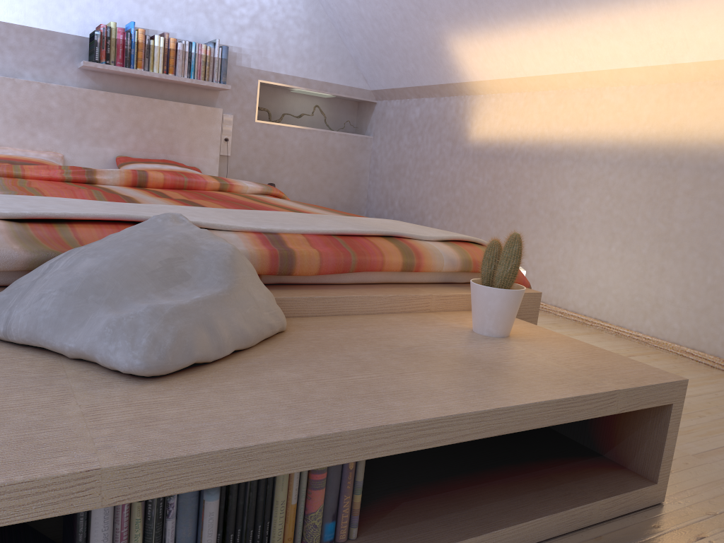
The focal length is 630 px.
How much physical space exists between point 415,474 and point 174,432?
648 mm

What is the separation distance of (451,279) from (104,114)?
2898 mm

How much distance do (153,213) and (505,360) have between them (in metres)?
1.00

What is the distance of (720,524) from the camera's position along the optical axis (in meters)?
1.40

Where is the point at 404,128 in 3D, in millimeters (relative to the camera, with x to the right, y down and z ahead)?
(324, -1083, 4742)

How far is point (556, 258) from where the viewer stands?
3.51 meters

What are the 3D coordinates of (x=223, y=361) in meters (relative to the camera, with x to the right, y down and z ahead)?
(-0.27, 0.17, 1.20)

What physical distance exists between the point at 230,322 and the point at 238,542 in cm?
42

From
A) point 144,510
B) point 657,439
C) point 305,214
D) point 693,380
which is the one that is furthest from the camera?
point 693,380

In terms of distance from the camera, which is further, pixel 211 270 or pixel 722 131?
pixel 722 131

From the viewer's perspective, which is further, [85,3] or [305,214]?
[85,3]

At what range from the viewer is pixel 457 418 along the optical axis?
1063mm

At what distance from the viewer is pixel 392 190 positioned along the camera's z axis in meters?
4.88

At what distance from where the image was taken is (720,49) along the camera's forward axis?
8.67 feet

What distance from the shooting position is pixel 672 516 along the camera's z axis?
55.7 inches

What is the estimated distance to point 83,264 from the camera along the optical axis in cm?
124

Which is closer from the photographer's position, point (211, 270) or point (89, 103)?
point (211, 270)

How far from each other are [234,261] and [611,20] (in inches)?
95.3

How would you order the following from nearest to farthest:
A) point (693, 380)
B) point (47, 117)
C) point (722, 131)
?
point (693, 380), point (722, 131), point (47, 117)

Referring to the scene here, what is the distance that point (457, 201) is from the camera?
13.9ft

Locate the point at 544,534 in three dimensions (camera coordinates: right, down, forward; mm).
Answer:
(364, 525, 1253)

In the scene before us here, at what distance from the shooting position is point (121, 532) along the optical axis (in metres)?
0.89

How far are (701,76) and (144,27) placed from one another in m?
3.27
